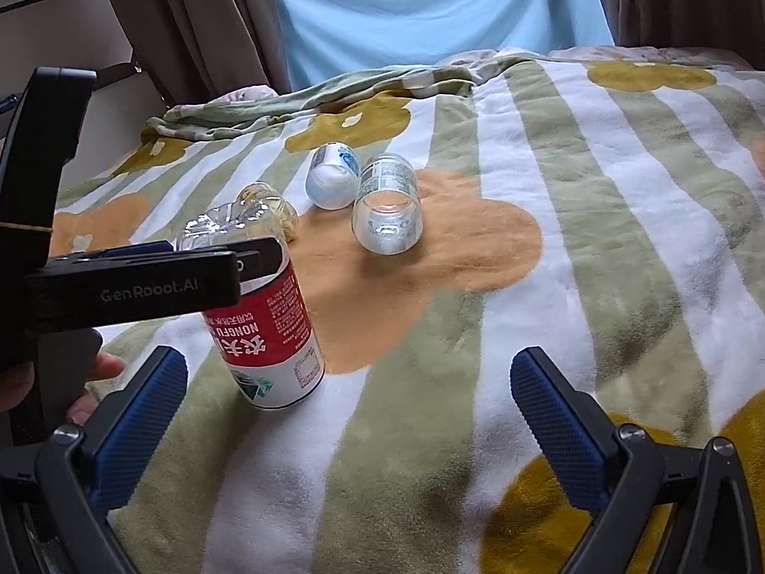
To grasp the red label, the gripper must open about 0.058 m.
When the blanket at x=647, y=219 and the red label are compared by distance to the camera, the closer is the red label.
